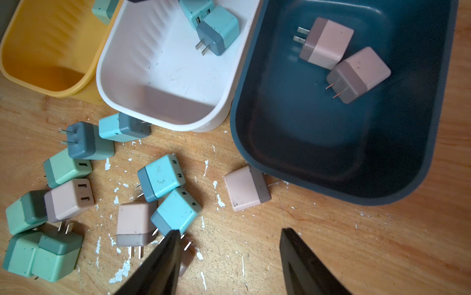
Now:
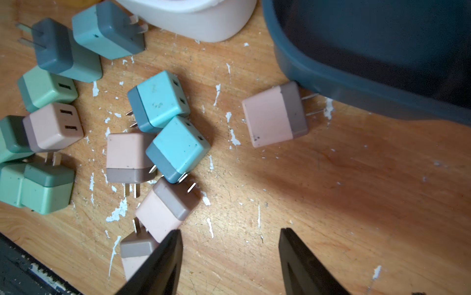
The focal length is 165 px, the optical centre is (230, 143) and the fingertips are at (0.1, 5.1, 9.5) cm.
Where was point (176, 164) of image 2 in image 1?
[175, 227]
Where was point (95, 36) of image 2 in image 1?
[116, 133]
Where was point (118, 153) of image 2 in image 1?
[127, 221]
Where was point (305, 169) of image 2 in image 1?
[274, 224]
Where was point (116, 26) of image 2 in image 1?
[132, 126]
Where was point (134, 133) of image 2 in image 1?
[141, 203]
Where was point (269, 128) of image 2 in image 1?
[243, 197]
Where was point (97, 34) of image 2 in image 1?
[117, 132]
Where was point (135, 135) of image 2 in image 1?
[142, 205]
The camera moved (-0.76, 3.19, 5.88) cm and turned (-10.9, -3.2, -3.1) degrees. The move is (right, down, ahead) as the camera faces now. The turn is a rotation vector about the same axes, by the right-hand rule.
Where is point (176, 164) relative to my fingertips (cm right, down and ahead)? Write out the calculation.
Same point in image 1: (175, 227)
Lens distortion: small, but non-square pixels can throw off triangulation
Depth ≈ 14.8 cm
Right of the camera ≈ -4.8 cm
Down from the camera ≈ 1.7 cm
Offset = (right, down, depth) − fingertips = (-4.8, 1.7, 14.8) − (0.1, 5.1, 9.5) = (-4.9, -3.4, 5.3) cm
Between the fingers? no
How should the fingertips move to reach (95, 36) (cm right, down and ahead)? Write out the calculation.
Same point in image 1: (116, 133)
Lens distortion: small, but non-square pixels can throw off triangulation
Depth ≈ 14.9 cm
Right of the camera ≈ -12.2 cm
Down from the camera ≈ -9.1 cm
Offset = (right, down, depth) − fingertips = (-12.2, -9.1, 14.9) − (0.1, 5.1, 9.5) = (-12.3, -14.2, 5.4) cm
Between the fingers? no
